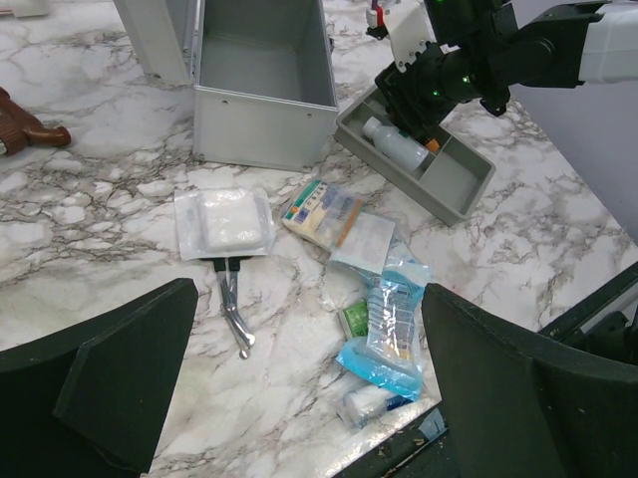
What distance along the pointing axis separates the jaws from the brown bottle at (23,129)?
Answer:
281 mm
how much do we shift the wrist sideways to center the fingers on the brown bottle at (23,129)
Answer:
316 mm to the left
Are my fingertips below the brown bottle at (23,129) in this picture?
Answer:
yes
